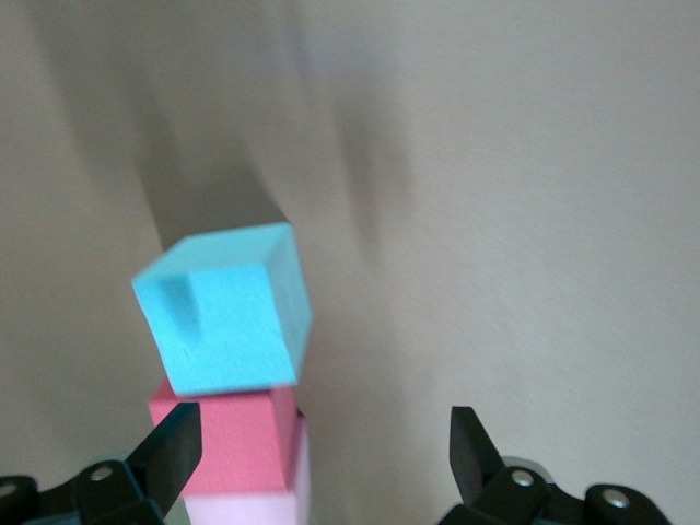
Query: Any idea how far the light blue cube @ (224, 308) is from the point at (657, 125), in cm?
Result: about 21.2cm
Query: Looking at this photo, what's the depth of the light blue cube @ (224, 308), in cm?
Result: about 17.2cm
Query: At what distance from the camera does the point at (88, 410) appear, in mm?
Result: about 279mm
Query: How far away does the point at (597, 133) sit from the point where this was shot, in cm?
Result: about 19.8cm
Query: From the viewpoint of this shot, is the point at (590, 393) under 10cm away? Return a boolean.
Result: false
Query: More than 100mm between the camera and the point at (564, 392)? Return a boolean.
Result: true
